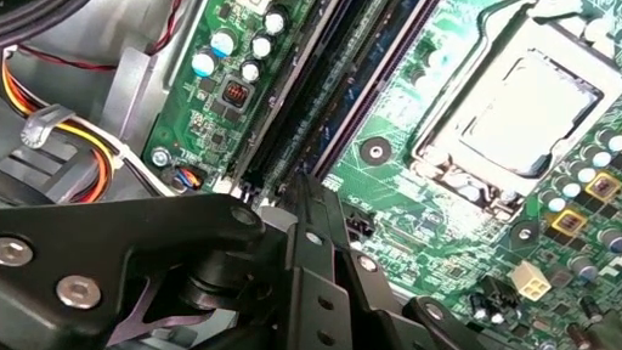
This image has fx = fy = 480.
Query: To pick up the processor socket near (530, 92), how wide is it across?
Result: roughly 5.3 centimeters
